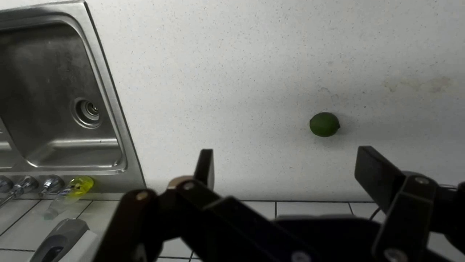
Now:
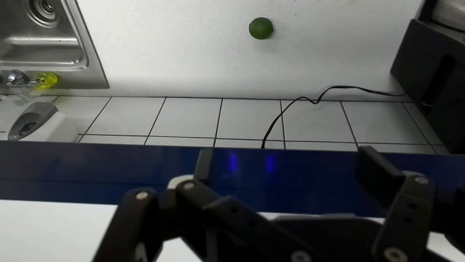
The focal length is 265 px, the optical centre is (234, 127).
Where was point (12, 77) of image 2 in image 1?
[48, 183]
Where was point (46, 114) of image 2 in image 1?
[74, 237]
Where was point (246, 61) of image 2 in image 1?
[305, 159]
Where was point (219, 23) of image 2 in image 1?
[273, 120]
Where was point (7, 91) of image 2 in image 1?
[41, 197]
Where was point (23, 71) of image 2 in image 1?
[60, 176]
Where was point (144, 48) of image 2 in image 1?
[188, 149]
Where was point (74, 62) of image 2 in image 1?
[112, 165]
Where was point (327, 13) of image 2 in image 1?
[404, 104]
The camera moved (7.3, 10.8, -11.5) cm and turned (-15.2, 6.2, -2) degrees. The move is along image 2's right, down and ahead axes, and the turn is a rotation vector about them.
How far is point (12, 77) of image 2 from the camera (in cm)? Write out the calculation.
In image 1: (48, 183)
Lens distortion: small
Corrected for the turn = (48, 183) rotated by (15.2, -6.2, 2) degrees = (5, 106)
Shift in y = 106 − 77 = 29 px
Pixels from centre = 106 − 127 = -21 px
Depth = (focal length × move down − pixels from centre × move ahead) ÷ shift = (265 × 10.8 − (-21) × (-11.5)) ÷ 29 = (2862 − 241.5) ÷ 29 = 2620.5 ÷ 29 = 90.4 cm
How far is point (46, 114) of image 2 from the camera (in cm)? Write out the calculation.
In image 1: (74, 237)
Lens distortion: small
Corrected for the turn = (74, 237) rotated by (15.2, -6.2, 2) degrees = (43, 160)
Shift in y = 160 − 114 = 46 px
Pixels from centre = 160 − 127 = 33 px
Depth = (focal length × move down − pixels from centre × move ahead) ÷ shift = (265 × 10.8 − 33 × (-11.5)) ÷ 46 = (2862 − (-379.5)) ÷ 46 = 3241.5 ÷ 46 = 70.5 cm
